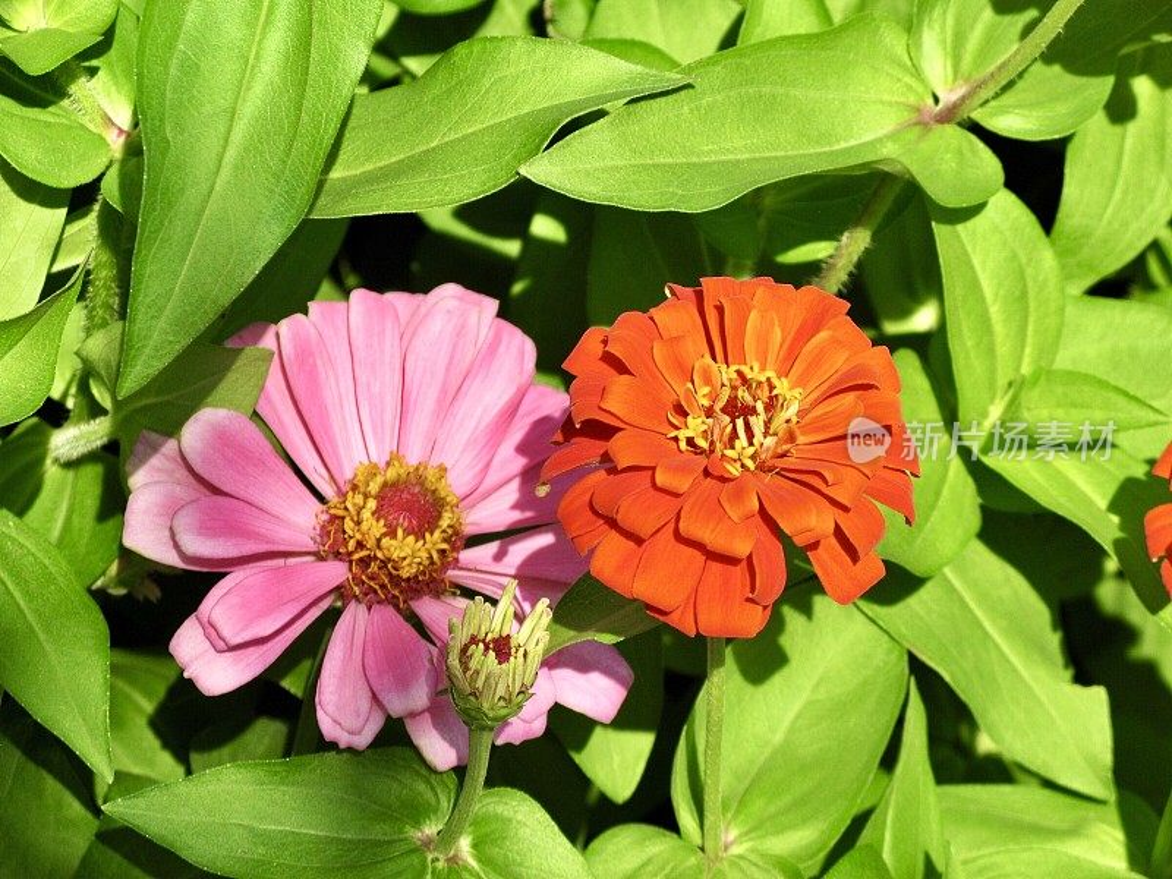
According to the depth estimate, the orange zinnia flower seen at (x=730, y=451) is 10 inches from the camera.
